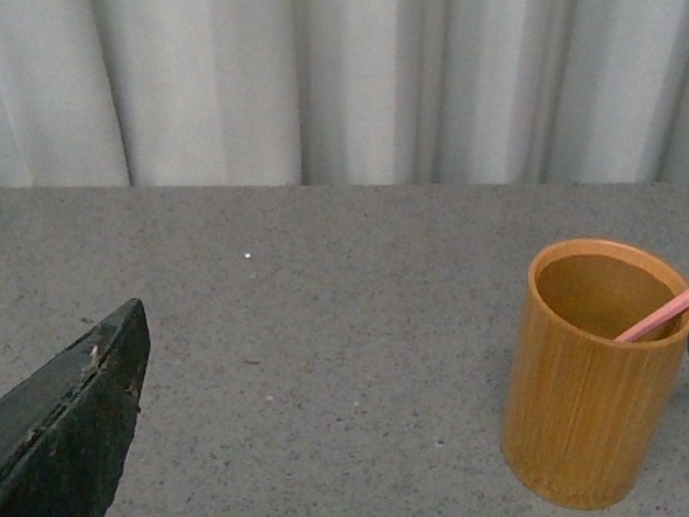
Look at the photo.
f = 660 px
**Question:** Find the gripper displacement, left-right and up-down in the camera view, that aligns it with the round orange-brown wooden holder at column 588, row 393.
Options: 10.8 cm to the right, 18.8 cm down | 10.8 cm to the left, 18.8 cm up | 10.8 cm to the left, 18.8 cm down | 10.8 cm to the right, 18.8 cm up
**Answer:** 10.8 cm to the right, 18.8 cm down

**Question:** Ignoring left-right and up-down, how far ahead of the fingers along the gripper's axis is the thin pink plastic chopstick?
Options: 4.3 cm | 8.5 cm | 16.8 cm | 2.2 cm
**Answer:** 16.8 cm

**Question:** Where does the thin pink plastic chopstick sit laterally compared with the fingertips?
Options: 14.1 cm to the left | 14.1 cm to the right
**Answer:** 14.1 cm to the right

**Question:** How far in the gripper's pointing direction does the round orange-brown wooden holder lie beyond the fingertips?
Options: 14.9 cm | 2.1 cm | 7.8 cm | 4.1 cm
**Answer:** 14.9 cm

